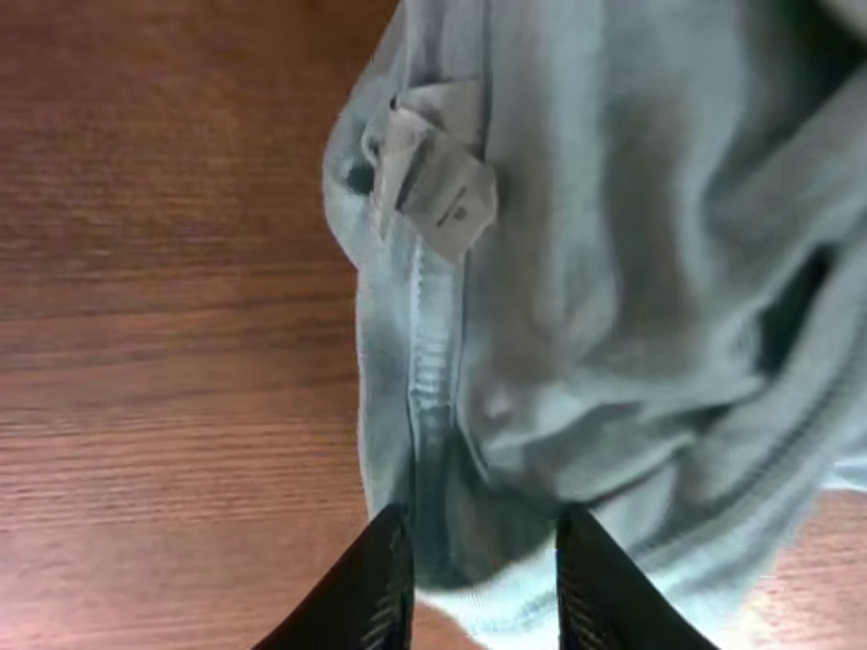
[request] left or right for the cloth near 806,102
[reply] Right
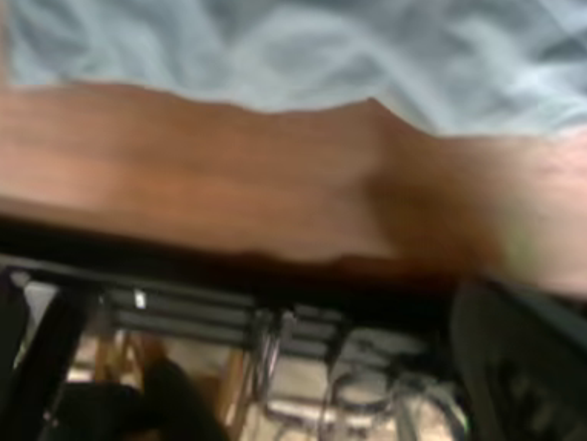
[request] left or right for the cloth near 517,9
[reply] Right
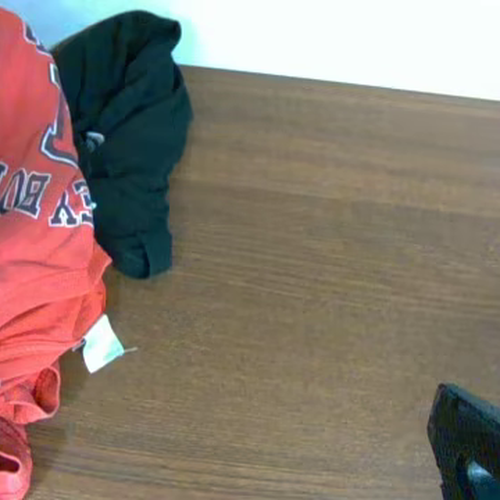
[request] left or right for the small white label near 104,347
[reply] Left
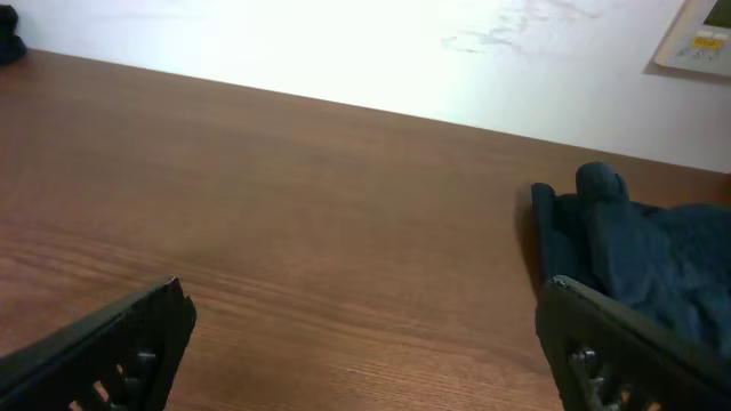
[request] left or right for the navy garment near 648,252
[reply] Right
